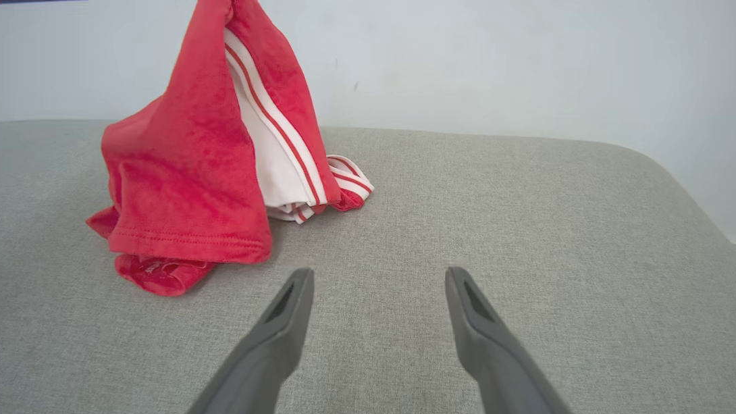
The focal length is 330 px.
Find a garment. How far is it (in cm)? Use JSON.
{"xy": [181, 182], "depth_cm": 22.5}
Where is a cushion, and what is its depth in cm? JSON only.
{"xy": [533, 215], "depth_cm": 30.7}
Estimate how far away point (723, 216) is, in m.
0.645
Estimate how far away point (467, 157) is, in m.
0.381
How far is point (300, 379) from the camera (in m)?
0.202
